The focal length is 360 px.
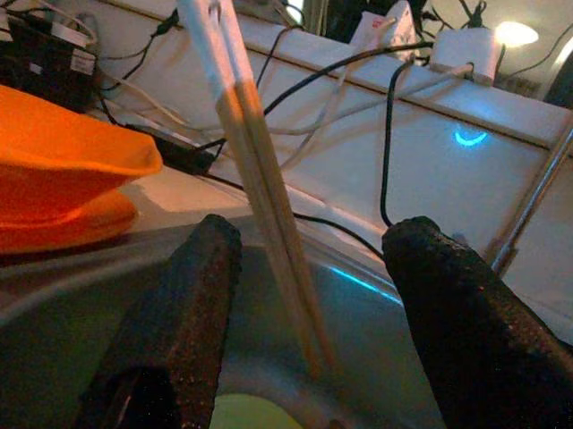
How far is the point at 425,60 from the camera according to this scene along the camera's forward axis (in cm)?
41.8

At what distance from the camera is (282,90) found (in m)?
0.494

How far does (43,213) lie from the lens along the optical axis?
23.2 centimetres

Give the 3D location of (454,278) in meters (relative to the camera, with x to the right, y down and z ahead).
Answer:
(0.034, 0.013, 0.072)

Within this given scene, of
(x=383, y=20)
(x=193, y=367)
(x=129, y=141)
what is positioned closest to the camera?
(x=193, y=367)

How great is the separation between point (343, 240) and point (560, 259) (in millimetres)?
240

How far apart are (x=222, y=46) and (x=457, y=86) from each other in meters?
0.380

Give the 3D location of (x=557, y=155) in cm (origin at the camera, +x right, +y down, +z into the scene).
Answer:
(25.9, -5.4, 34.2)

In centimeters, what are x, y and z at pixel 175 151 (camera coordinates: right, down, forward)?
(-16.4, -8.8, 52.0)

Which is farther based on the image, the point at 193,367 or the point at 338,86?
the point at 338,86

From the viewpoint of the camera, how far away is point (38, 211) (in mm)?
227

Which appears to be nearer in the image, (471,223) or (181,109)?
(471,223)

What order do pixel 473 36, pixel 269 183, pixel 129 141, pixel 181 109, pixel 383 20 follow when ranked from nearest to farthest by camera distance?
pixel 269 183
pixel 129 141
pixel 473 36
pixel 383 20
pixel 181 109

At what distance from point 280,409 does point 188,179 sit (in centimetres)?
30.9

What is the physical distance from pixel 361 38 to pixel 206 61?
0.461m

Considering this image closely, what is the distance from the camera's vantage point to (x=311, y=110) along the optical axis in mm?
487

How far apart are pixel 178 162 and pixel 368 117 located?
0.272 meters

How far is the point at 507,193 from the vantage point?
1.309 ft

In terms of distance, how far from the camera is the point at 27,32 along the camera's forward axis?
54.5 centimetres

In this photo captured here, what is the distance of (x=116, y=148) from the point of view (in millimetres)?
306

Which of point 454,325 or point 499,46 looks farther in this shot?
point 499,46

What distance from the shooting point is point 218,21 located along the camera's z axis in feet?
0.297

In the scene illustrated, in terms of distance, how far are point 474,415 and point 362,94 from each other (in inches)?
17.28
